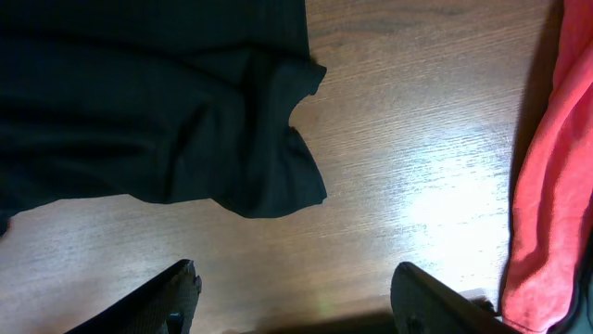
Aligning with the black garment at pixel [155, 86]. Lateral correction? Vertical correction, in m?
0.122 meters to the left; 0.026 meters up
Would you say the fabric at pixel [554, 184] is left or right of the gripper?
right
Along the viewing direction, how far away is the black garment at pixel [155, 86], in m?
0.260 meters
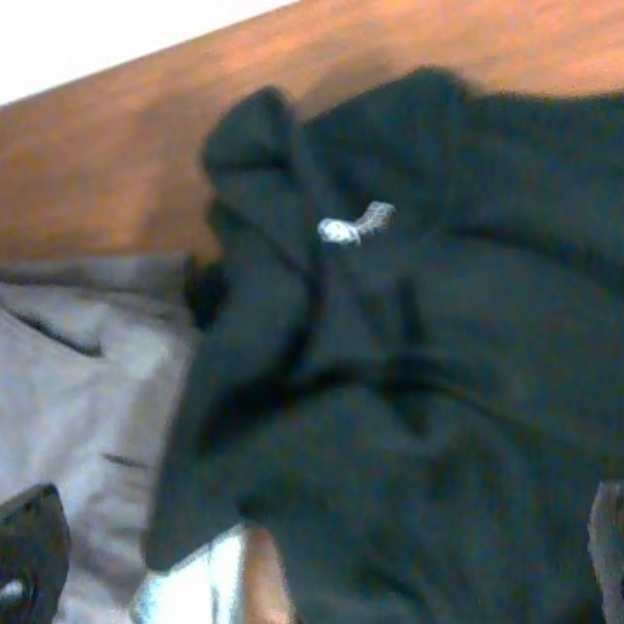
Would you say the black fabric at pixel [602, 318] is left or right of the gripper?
right
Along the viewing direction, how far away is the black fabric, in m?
0.282 meters
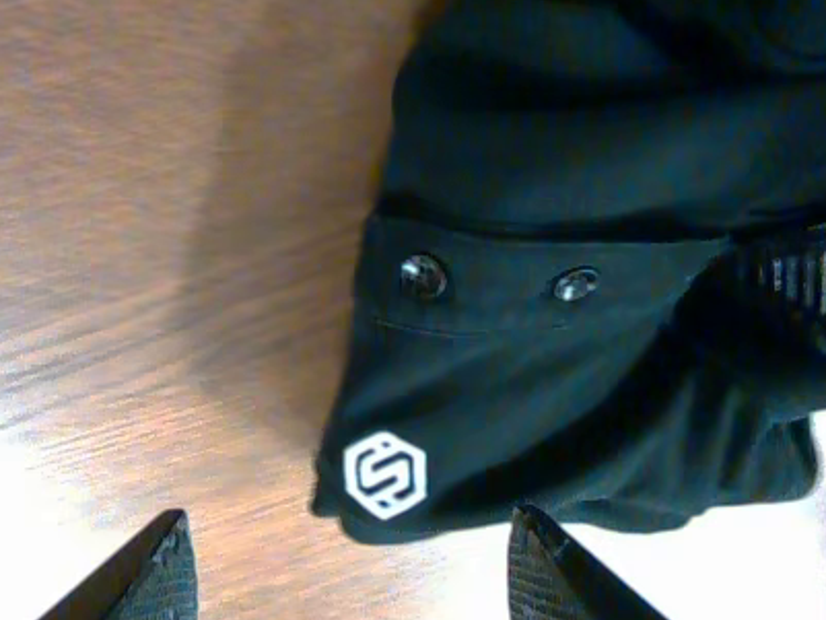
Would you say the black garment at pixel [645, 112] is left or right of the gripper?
right
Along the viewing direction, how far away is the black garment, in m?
0.183 meters
